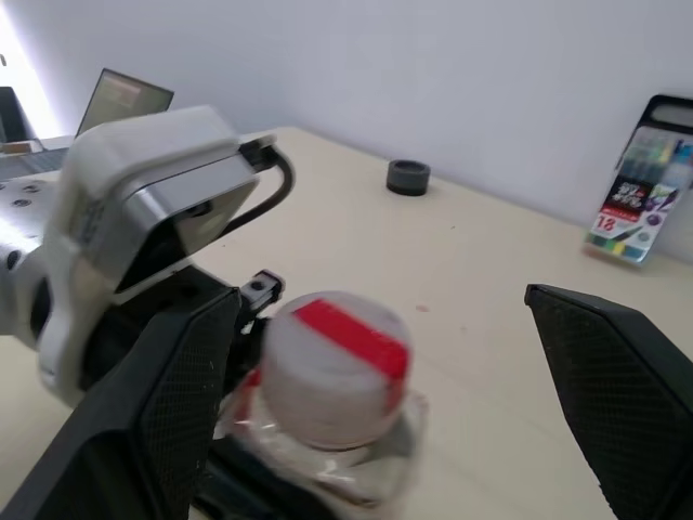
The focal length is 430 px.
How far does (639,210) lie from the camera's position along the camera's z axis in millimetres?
483

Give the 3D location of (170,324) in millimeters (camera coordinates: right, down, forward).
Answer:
(-30, 11, 76)

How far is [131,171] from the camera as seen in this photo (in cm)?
10.2

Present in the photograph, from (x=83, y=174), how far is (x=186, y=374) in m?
0.062

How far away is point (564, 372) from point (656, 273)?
1.725 feet

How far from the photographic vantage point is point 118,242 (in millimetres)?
110

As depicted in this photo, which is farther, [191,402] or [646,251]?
[646,251]

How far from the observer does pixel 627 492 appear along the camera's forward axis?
6.7 cm

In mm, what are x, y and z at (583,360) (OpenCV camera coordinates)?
(46, 19, 80)

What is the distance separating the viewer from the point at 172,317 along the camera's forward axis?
0.256 ft

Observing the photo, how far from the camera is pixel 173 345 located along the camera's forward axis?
0.070 m

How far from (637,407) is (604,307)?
1.9 centimetres

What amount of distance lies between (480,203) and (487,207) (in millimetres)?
15

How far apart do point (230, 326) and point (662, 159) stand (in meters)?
0.563

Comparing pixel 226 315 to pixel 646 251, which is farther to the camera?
pixel 646 251

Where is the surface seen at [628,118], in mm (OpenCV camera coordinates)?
(353, -175, 520)

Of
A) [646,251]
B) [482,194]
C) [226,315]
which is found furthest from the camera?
[482,194]

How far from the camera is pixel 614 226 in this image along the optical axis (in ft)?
1.622

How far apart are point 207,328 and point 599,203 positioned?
0.623 m

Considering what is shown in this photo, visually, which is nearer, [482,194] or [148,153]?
[148,153]

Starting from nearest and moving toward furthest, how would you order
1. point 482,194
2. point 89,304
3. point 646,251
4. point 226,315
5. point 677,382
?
point 677,382 < point 226,315 < point 89,304 < point 646,251 < point 482,194

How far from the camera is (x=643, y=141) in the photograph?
1.620ft

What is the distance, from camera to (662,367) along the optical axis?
2.52 inches
